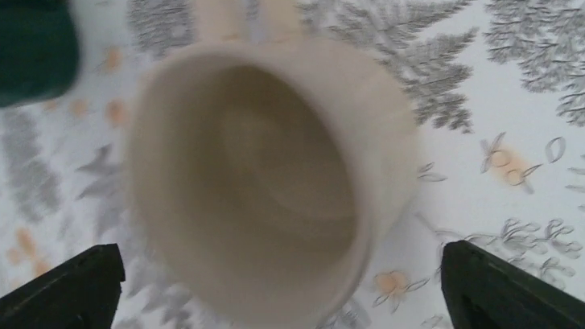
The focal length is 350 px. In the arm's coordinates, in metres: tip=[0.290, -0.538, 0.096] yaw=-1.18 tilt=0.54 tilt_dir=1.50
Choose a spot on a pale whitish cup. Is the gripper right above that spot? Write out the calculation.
Pale whitish cup: at (272, 141)
Going straight down, the gripper lands at: (357, 178)
Offset right in the image ~ -0.044 m
Offset up in the image ~ 0.013 m
Image right, in the arm's axes = (cos(yaw), sin(yaw)) = (cos(-1.18), sin(-1.18)) = (0.381, -0.925)
Image up, in the arm's axes = (-sin(yaw), cos(yaw)) = (0.925, 0.381)
Move = offset right * image right + offset up * image up = -0.044 * (0.381, -0.925) + 0.013 * (0.925, 0.381) = (-0.005, 0.046) m
Target = tip + move = (0.290, -0.538) + (-0.005, 0.046) = (0.285, -0.492) m
Length of the move = sqrt((-0.005)**2 + 0.046**2) = 0.046 m
Lined up (within 0.02 m)? 0.046 >= 0.02, so no
